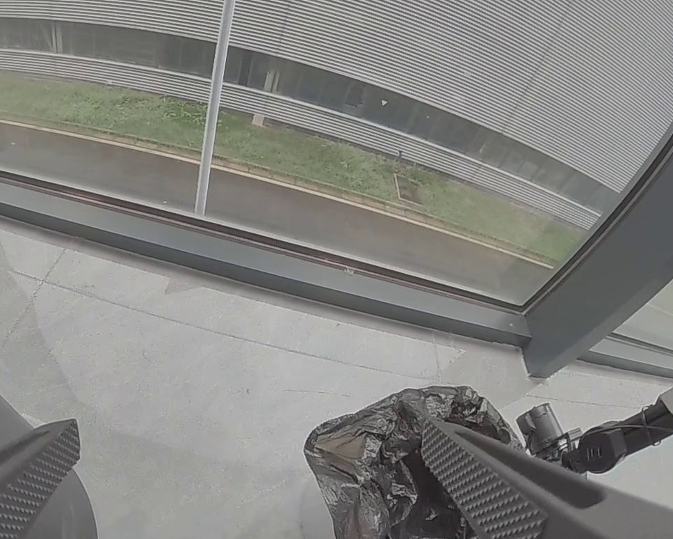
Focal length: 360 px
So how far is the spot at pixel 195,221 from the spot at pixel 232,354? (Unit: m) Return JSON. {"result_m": 0.286}
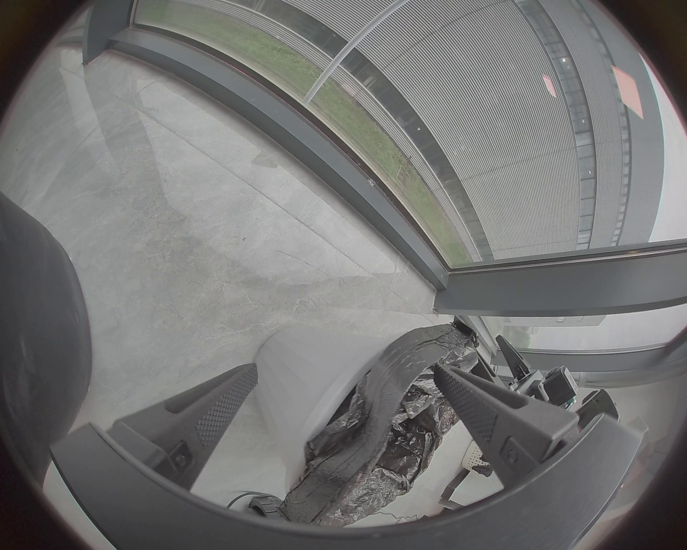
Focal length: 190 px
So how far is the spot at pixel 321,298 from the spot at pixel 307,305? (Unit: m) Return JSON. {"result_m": 0.034}
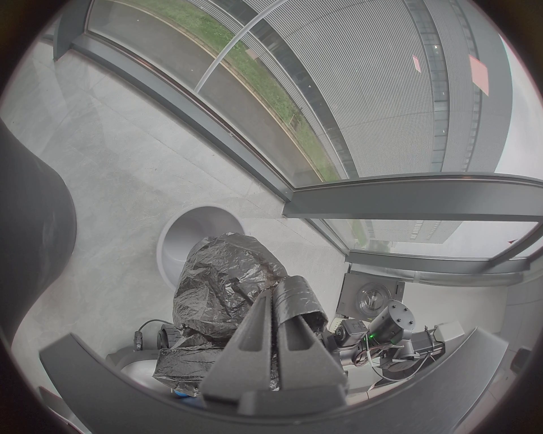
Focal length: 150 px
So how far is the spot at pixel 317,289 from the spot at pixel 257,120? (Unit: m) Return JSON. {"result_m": 1.365}
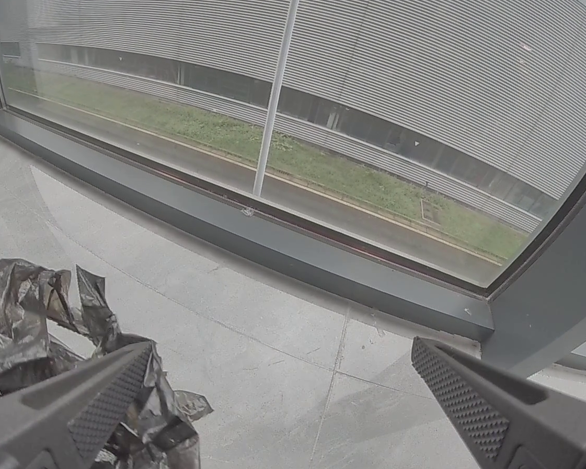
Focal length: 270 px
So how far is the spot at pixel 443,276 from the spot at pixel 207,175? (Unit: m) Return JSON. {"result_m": 0.477}
